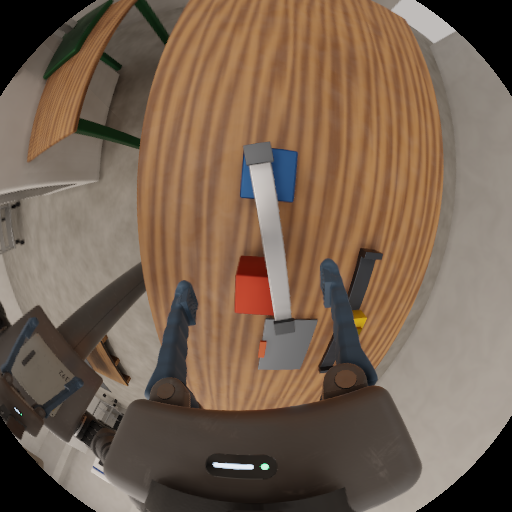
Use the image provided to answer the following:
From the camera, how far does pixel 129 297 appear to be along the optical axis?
0.659m

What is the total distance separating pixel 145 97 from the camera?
0.851 meters

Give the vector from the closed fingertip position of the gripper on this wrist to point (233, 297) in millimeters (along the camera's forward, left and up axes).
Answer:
(246, 53, -71)

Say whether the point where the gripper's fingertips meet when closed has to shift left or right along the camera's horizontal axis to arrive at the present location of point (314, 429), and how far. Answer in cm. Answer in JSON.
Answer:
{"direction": "right", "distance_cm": 1.6}

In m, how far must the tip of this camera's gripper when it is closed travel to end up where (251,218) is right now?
0.213

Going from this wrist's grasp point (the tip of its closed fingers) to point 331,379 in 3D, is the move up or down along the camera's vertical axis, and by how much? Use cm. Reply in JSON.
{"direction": "down", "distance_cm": 2.1}

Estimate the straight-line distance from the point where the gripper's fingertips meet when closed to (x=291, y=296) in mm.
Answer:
269

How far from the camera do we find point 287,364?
49.5 cm

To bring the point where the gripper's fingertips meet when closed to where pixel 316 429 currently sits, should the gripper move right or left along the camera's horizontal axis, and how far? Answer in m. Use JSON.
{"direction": "right", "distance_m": 0.017}

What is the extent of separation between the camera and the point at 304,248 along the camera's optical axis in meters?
0.381

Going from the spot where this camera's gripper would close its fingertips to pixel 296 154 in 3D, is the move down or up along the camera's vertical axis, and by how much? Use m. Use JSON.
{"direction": "up", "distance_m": 0.175}

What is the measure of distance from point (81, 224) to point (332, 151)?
206.1 cm

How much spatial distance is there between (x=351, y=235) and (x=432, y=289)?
7.338 feet

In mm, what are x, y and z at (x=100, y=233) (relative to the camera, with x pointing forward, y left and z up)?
(1213, 1407, 204)

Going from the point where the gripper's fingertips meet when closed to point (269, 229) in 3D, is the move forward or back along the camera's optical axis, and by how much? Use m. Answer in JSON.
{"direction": "forward", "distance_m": 0.075}

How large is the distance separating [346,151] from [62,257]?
2.710 meters

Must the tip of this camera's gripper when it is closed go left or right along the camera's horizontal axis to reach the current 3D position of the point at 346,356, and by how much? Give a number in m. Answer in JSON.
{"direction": "right", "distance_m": 0.041}

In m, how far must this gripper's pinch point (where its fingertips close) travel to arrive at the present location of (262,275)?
0.122

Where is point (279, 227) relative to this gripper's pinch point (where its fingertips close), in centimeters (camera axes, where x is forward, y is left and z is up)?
(7.4, -3.2, 6.7)

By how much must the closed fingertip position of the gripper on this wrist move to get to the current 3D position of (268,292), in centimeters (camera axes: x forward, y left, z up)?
(12.8, -2.1, -3.4)
